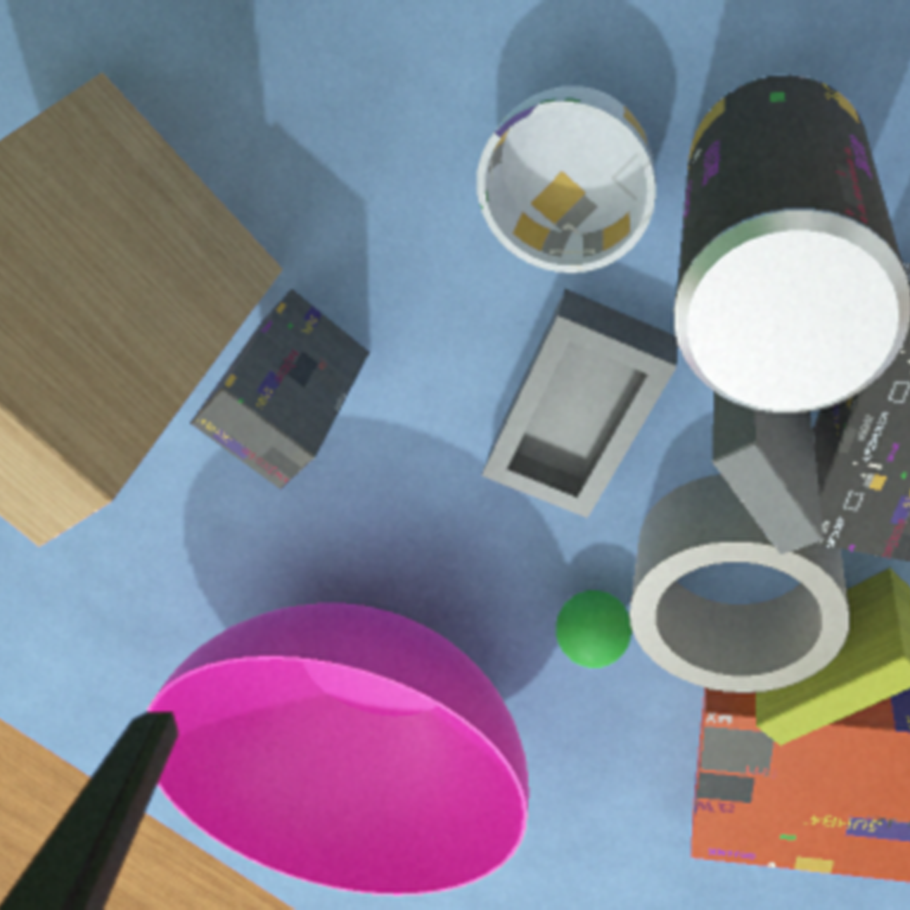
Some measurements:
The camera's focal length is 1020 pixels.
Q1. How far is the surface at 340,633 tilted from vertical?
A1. 15 degrees

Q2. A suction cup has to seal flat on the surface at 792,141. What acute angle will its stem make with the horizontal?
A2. 0 degrees

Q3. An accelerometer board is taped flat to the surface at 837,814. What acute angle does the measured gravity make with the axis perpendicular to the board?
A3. 0 degrees

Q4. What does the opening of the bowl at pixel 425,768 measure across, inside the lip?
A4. 8 inches

